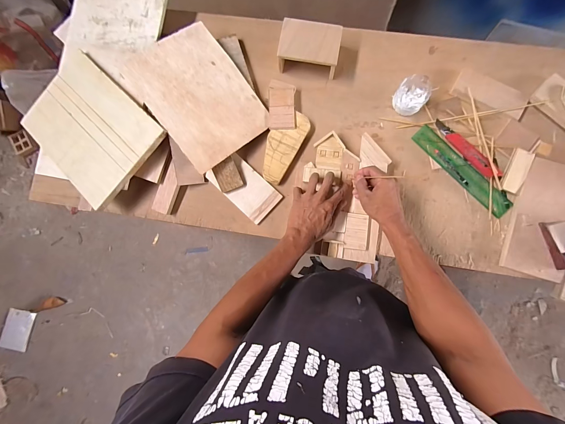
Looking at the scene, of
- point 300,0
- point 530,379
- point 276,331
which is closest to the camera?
point 276,331

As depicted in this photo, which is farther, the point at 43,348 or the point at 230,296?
the point at 43,348

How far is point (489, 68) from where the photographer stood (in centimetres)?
59.6

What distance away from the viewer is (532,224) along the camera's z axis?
1.808 ft

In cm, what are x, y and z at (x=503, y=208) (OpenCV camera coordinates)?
(47.8, -0.7, 57.1)

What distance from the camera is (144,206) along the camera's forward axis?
2.029 ft

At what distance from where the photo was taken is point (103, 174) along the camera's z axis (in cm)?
56.7

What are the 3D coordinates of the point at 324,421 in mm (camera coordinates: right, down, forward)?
(31, 156, 197)

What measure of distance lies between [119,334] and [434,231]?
58.92 inches

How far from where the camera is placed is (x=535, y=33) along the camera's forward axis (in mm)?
825

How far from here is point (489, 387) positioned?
27.6 centimetres

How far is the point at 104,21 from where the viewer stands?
0.614 m

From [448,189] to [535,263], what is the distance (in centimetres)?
22.1

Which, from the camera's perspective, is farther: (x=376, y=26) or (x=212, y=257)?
(x=212, y=257)

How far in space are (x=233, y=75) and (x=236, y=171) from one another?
218mm

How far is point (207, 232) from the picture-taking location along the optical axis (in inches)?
53.80

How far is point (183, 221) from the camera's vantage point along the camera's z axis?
2.020 feet

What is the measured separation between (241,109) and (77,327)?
4.663 feet

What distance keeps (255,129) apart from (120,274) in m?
1.188

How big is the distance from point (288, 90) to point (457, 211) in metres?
0.466

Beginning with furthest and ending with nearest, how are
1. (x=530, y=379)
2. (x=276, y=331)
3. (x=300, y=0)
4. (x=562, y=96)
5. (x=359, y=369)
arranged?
(x=530, y=379) > (x=300, y=0) > (x=562, y=96) > (x=276, y=331) > (x=359, y=369)

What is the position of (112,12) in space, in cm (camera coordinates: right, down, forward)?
(-39.7, -46.7, 61.6)

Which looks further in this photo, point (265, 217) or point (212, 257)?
point (212, 257)
